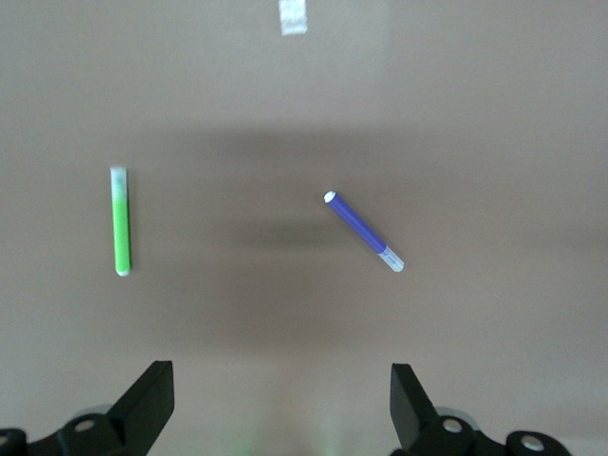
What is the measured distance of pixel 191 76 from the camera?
365mm

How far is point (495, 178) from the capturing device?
1.348 ft

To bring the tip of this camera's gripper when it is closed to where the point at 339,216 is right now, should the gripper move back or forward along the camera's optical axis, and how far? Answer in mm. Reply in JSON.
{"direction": "forward", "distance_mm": 262}

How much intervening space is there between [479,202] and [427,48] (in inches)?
7.06

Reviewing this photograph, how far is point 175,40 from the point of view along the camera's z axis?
0.35 metres

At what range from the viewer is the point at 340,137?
391 millimetres

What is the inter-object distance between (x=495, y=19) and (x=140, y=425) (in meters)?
0.42

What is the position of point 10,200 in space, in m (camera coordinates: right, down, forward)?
(-0.338, -0.036, 0.417)

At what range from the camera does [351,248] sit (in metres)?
0.45

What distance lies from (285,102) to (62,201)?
0.28 meters

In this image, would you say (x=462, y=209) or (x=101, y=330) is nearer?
(x=462, y=209)

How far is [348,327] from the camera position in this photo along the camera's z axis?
495mm

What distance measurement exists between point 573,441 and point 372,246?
496 millimetres

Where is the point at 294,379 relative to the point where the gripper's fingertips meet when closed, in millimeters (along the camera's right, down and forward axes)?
(-8, 151, 367)

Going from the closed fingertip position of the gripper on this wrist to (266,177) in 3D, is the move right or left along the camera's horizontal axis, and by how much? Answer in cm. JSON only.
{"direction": "left", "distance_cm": 3.5}

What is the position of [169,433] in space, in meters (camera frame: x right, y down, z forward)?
(-0.217, 0.318, 0.576)

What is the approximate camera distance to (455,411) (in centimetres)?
56.4

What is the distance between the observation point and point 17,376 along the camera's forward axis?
20.66 inches

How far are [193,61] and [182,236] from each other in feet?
0.63

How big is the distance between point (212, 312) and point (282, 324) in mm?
94

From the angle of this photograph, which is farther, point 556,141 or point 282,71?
point 556,141

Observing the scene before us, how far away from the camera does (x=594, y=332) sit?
50.2cm

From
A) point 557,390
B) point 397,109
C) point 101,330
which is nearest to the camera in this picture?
point 397,109

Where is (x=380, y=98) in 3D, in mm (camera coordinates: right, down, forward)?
(75, -137, 375)

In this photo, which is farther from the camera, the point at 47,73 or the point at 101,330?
the point at 101,330

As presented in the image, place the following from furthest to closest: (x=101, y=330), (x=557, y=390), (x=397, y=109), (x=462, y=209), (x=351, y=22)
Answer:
(x=557, y=390) → (x=101, y=330) → (x=462, y=209) → (x=397, y=109) → (x=351, y=22)

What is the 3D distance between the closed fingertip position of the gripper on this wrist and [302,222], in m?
0.28
